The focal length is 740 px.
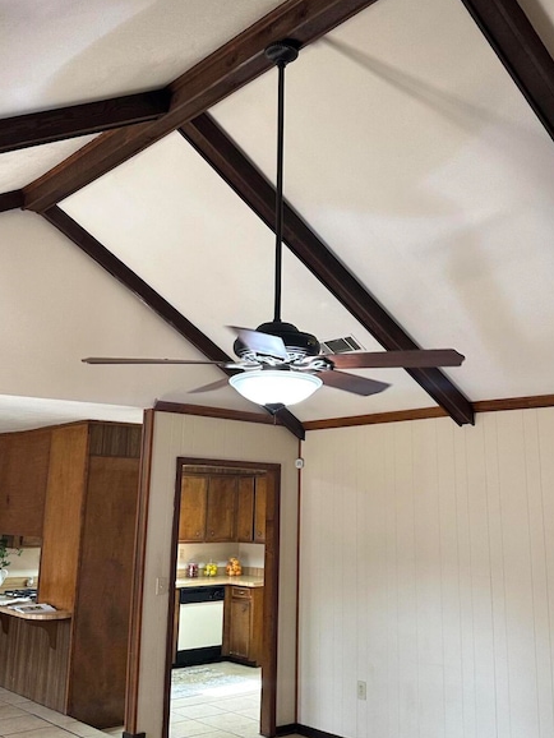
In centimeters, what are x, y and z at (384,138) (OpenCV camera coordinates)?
(49, -105, 333)

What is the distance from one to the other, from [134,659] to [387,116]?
4.09m

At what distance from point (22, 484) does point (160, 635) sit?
8.03 feet

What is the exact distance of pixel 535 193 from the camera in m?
3.25

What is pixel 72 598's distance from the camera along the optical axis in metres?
5.99

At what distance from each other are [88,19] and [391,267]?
2201 millimetres

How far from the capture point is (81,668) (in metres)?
5.92

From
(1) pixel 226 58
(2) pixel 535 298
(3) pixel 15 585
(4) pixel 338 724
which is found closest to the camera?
(1) pixel 226 58

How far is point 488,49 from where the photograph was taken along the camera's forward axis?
2743 mm

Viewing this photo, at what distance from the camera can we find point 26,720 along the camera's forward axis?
578 cm

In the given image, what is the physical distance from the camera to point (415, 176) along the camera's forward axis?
344 cm

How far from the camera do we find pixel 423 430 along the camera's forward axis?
5.48 m

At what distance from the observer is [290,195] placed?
155 inches

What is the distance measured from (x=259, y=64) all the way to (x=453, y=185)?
104cm

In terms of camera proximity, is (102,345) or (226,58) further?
(102,345)

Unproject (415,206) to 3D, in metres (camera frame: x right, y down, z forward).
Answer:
(0.68, -0.80, 3.59)

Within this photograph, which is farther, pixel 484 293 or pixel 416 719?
pixel 416 719

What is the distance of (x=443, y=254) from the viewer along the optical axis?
12.5 feet

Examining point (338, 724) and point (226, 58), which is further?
point (338, 724)

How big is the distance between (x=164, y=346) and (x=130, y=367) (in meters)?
0.29

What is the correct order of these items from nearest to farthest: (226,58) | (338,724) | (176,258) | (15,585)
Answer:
(226,58) < (176,258) < (338,724) < (15,585)

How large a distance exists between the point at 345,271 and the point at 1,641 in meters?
5.02

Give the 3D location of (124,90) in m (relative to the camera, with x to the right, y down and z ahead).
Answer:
(-0.67, -1.23, 3.25)
